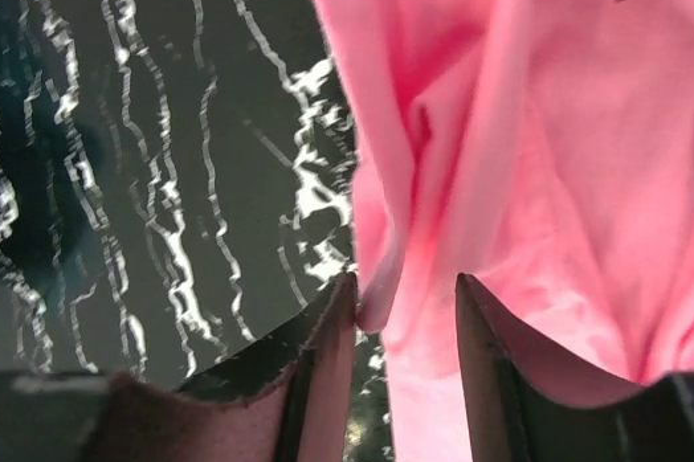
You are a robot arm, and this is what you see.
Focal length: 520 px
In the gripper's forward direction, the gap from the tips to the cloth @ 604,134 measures 4.5cm.
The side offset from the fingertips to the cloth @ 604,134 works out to 6.4cm right.
